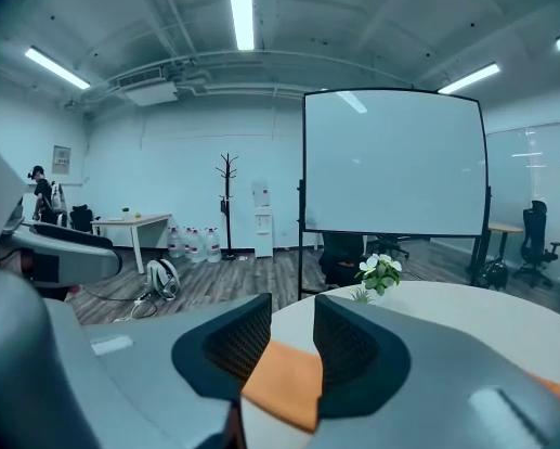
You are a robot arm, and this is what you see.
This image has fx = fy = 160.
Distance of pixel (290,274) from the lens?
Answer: approx. 208.9 centimetres
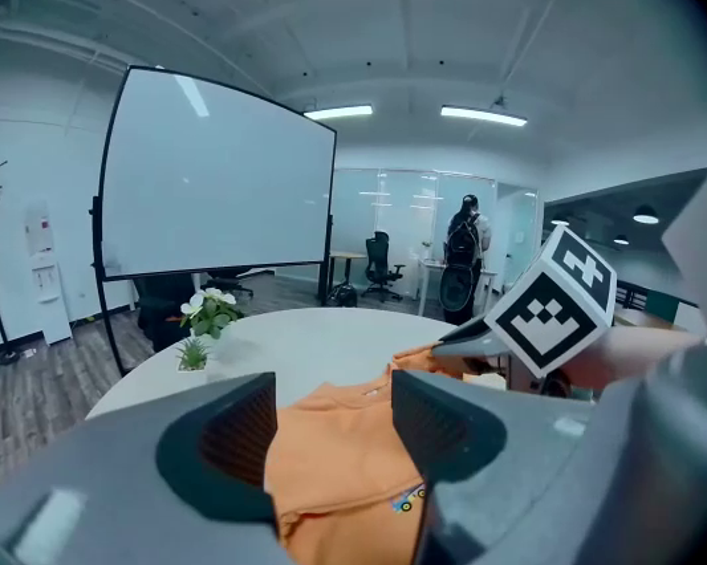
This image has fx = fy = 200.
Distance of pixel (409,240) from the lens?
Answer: approx. 365.3 centimetres
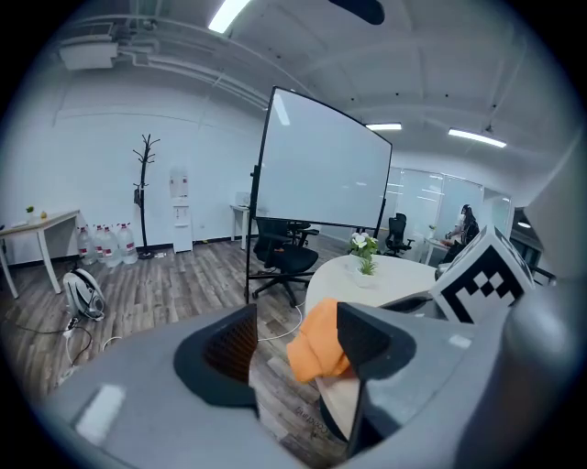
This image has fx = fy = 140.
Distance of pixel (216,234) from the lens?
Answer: approx. 240.1 centimetres
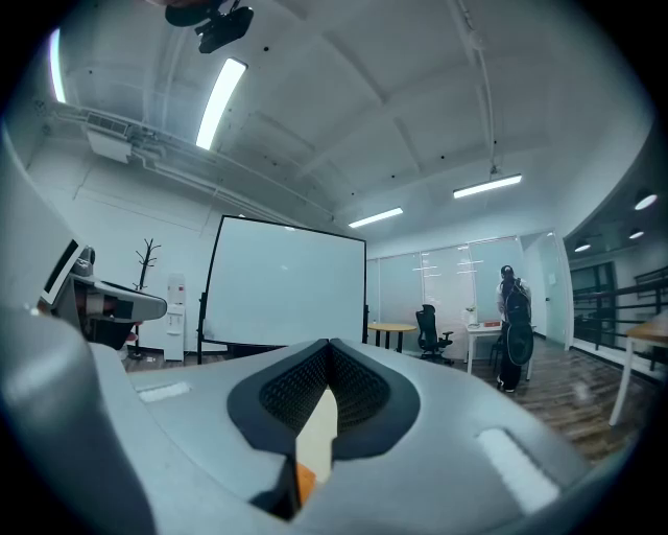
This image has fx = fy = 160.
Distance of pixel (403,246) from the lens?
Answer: approx. 376.1 centimetres
